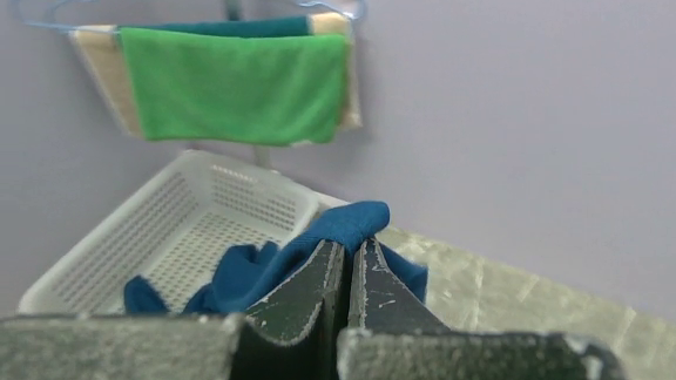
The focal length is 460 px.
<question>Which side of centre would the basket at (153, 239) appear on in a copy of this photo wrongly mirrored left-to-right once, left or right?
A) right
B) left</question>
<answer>A</answer>
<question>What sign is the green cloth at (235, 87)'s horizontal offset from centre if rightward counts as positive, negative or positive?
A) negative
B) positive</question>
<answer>A</answer>
